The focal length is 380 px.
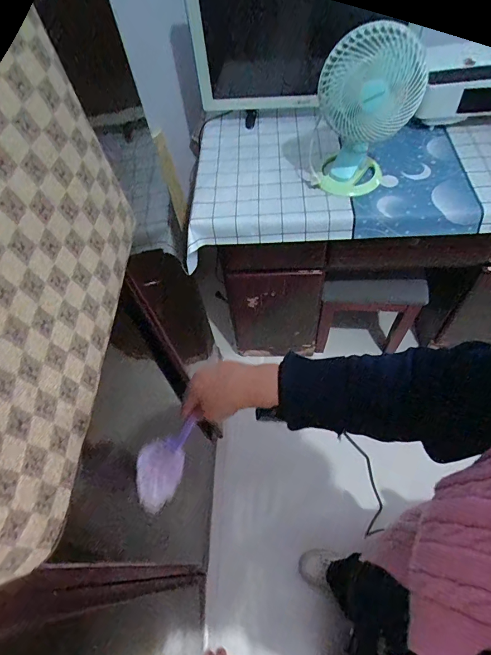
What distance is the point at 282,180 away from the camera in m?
1.070

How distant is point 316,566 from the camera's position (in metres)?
1.223

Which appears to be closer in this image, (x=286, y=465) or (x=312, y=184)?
(x=312, y=184)

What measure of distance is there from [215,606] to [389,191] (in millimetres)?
1356

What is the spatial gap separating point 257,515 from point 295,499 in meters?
0.153

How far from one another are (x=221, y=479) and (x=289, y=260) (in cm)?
81.9

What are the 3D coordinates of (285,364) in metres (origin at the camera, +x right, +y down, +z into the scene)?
(0.050, 0.045, 0.466)

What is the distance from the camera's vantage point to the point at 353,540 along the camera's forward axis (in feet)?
4.480

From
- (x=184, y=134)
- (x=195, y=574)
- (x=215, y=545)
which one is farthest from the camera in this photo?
(x=184, y=134)

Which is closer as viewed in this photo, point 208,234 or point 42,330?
point 42,330

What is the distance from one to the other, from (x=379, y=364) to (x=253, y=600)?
119.2cm

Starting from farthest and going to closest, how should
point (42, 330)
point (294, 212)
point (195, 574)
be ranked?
1. point (195, 574)
2. point (294, 212)
3. point (42, 330)

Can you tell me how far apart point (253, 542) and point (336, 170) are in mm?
1242

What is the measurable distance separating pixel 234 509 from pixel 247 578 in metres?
0.216

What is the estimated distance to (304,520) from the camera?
1.392 metres

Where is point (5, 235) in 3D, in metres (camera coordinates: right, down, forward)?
(-0.139, -0.053, 0.219)

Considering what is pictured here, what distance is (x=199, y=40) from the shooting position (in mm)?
1049

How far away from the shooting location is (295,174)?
3.546 feet

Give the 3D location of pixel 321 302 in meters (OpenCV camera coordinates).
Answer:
(0.280, -0.093, 1.394)

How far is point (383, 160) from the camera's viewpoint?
1.079 m

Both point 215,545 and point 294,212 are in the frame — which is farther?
point 215,545

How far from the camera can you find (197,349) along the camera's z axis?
1.506 meters

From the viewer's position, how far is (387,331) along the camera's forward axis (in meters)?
1.592
